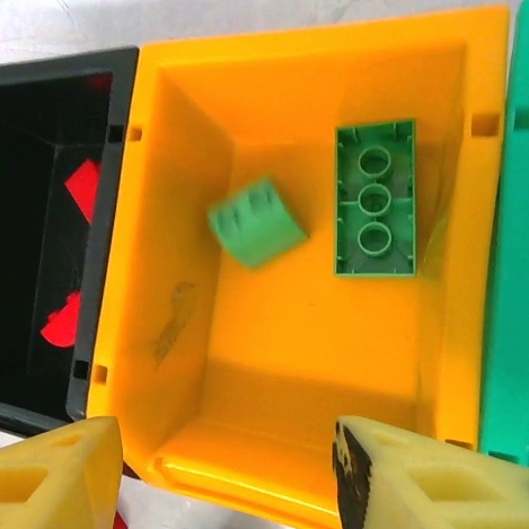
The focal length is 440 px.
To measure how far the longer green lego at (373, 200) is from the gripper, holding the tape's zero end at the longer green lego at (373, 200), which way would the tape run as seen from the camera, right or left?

left

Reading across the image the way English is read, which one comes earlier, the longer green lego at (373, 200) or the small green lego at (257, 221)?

the small green lego

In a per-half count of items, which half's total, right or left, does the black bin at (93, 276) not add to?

right

